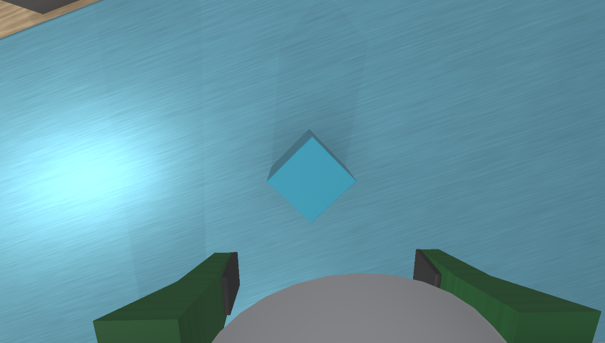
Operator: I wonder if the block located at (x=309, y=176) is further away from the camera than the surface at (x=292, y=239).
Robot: Nope
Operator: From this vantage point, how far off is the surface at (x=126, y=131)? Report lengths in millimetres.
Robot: Approximately 213 mm
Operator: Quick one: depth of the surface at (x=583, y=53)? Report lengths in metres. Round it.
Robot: Approximately 0.21 m
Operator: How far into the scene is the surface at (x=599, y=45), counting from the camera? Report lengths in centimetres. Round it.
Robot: Approximately 21 cm
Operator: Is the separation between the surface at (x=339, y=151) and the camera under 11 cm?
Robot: Nope
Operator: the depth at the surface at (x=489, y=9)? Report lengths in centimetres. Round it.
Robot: Approximately 20 cm
